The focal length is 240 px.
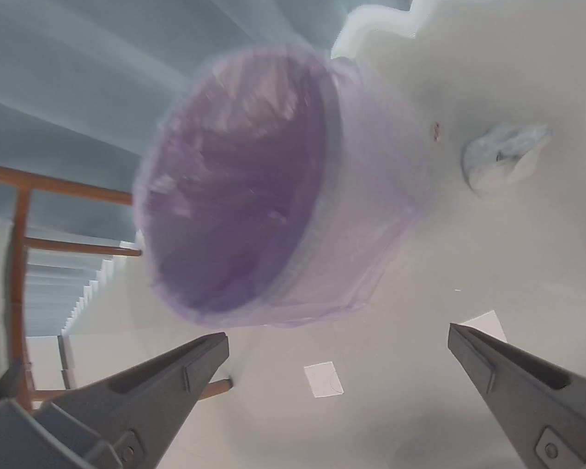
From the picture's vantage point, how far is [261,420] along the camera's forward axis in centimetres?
42.0

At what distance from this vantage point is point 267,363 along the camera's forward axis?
0.420 meters

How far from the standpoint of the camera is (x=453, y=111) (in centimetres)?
28.0

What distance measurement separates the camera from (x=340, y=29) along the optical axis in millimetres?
366

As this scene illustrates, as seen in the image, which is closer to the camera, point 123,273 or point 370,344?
point 370,344

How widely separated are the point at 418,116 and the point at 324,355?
40.9 centimetres

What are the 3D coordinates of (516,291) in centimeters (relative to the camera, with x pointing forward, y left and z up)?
(21.7, -27.9, -8.0)

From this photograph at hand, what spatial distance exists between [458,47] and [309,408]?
2.241 feet

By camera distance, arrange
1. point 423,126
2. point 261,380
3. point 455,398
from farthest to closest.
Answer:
point 261,380
point 423,126
point 455,398

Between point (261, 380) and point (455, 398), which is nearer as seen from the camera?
point (455, 398)

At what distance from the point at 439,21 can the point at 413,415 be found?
0.682 metres

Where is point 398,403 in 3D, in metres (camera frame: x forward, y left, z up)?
(0.286, -0.142, -0.252)

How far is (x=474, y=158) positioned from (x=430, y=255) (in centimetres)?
14.2

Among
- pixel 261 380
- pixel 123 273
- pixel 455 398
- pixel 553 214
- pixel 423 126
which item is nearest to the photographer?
pixel 553 214

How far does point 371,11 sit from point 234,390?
0.840 m

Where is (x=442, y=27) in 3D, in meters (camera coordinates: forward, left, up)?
(0.290, -0.261, 0.387)

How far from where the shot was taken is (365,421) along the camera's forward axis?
309mm

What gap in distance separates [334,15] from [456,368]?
626 millimetres

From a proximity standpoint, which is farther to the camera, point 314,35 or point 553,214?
point 314,35

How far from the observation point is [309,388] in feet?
1.209

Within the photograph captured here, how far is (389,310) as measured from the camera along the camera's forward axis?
31.4 centimetres

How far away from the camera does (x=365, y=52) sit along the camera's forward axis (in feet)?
1.237

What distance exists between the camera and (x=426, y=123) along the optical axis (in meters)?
0.304
